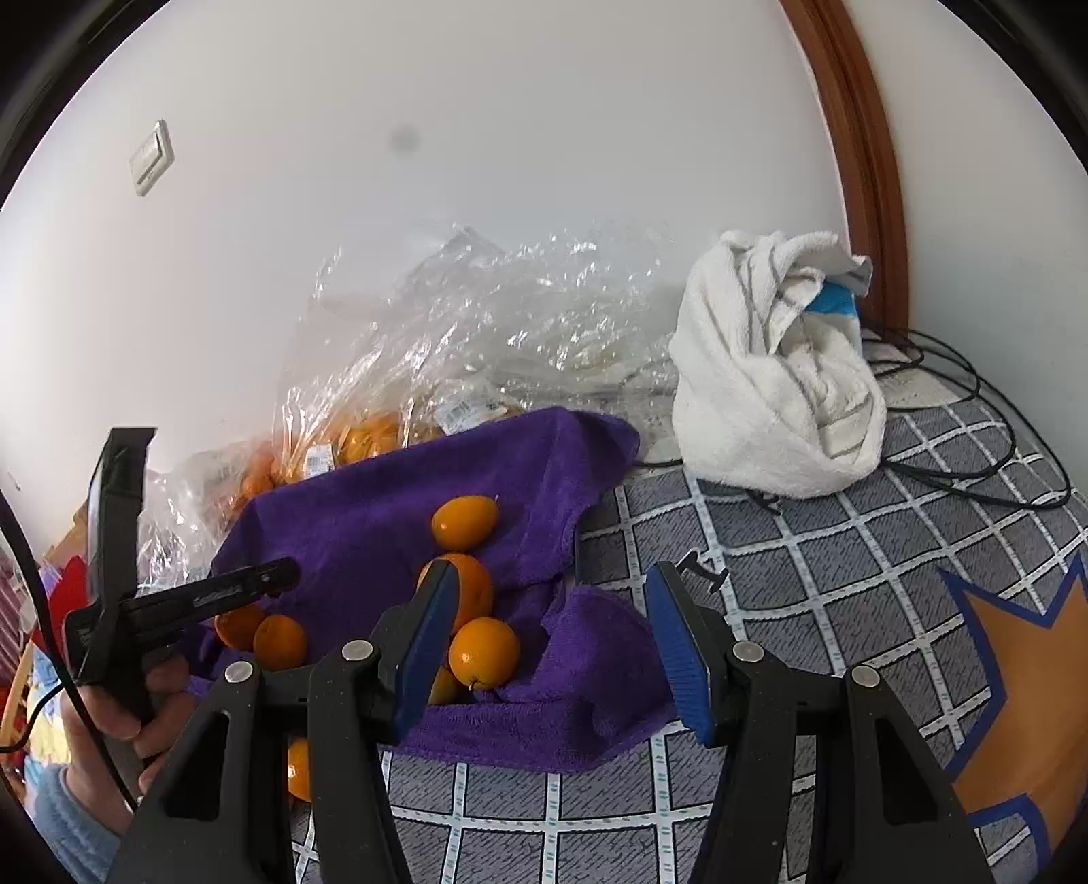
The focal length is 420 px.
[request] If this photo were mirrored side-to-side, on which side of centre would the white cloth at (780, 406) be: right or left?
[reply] left
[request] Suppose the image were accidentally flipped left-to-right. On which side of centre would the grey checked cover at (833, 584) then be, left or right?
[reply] left
